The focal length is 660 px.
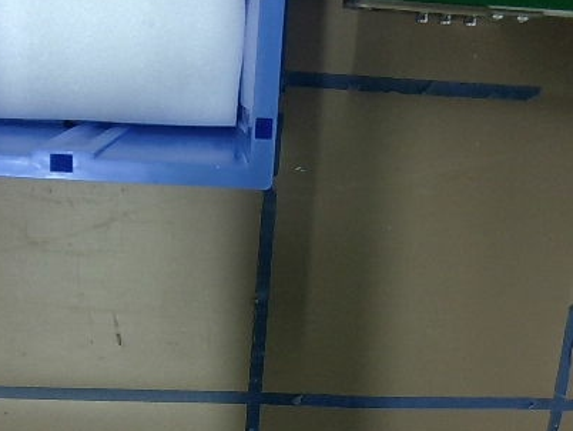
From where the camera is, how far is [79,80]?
40.7 centimetres

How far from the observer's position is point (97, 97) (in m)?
0.410

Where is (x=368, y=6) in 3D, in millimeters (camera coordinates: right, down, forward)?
(46, -119, 380)

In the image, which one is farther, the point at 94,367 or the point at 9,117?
the point at 94,367

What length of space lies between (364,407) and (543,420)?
14.5cm

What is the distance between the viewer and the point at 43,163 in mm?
311

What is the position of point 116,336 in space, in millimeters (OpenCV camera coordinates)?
(-125, 89, 479)

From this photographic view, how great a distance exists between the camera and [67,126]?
16.44 inches

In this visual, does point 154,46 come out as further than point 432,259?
No

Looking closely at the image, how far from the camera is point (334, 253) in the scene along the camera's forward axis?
48.0 cm

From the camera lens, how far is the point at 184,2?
404 mm

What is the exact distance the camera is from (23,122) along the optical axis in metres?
0.413

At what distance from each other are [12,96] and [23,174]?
0.383 ft

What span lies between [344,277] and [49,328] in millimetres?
219

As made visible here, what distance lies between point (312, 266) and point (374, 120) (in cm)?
11.2

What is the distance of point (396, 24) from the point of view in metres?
0.449

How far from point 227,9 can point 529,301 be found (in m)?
0.307

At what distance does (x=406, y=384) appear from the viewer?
50.9cm

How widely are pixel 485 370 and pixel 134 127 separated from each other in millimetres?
319

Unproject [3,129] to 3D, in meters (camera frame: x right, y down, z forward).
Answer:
(-0.173, -0.053, 0.399)
